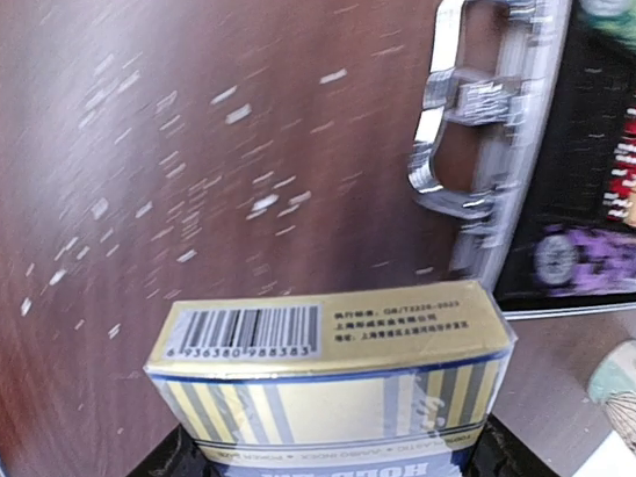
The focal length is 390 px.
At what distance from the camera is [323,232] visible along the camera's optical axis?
181mm

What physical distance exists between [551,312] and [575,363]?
0.14m

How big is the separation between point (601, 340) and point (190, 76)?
361mm

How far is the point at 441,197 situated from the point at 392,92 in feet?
0.17

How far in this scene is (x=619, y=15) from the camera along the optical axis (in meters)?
0.12

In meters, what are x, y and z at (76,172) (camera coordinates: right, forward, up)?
(-0.106, 0.148, 0.028)

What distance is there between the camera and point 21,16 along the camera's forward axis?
0.11 m

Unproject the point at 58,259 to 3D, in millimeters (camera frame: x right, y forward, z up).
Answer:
(-126, 163, -11)

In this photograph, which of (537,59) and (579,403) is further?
(579,403)

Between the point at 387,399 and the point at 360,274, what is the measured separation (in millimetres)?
133

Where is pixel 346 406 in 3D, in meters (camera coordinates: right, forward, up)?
(0.005, 0.064, -0.029)

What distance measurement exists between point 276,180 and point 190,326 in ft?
0.34

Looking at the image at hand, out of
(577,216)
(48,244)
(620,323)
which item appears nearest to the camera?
(48,244)

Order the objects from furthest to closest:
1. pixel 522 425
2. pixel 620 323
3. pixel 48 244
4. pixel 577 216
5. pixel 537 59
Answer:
1. pixel 522 425
2. pixel 620 323
3. pixel 577 216
4. pixel 48 244
5. pixel 537 59

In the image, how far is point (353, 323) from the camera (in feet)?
0.21

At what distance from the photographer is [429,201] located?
0.17 meters

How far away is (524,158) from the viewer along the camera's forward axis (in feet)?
0.48

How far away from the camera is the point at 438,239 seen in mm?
195

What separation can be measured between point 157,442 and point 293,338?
22.8cm

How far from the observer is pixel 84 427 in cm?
21.3

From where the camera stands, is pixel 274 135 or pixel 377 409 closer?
pixel 377 409

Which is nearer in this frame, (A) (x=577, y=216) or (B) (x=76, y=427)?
(A) (x=577, y=216)

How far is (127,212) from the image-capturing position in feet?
0.53
